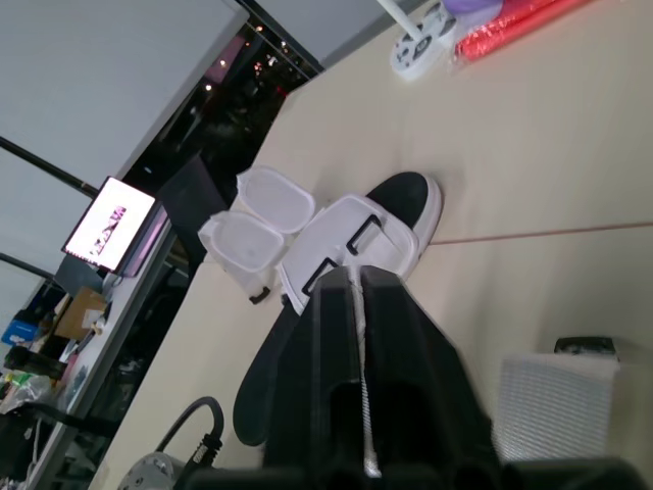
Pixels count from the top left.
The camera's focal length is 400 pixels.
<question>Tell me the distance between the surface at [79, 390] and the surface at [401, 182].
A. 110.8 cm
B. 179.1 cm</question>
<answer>A.</answer>
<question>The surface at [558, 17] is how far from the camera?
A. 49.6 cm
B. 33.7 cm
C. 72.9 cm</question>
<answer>B.</answer>
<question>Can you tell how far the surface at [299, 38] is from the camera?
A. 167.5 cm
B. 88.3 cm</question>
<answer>B.</answer>
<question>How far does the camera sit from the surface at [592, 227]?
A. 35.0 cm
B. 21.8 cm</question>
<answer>B.</answer>
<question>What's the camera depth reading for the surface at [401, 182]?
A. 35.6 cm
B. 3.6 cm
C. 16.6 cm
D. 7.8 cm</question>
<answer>A.</answer>
